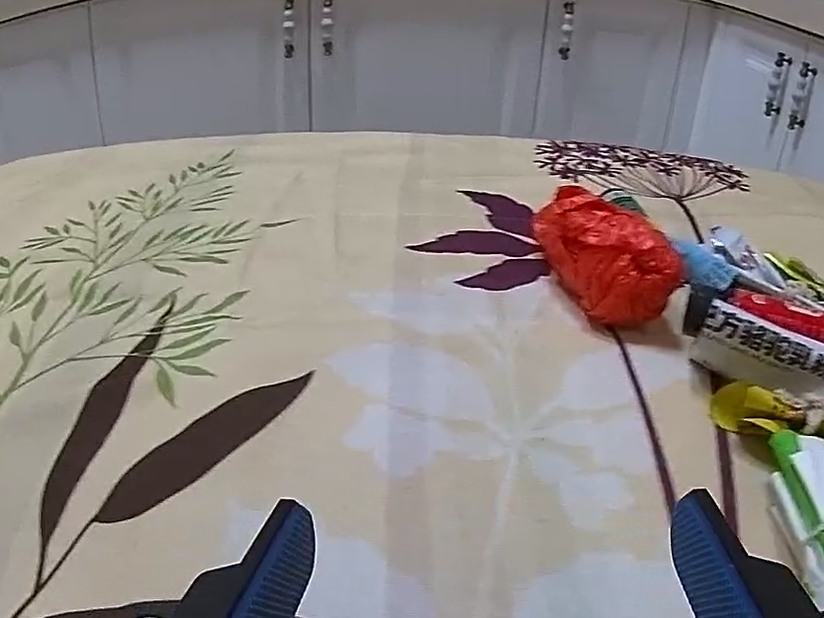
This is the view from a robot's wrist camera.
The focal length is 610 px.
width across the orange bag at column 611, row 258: 45 mm
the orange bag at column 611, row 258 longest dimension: 66 mm
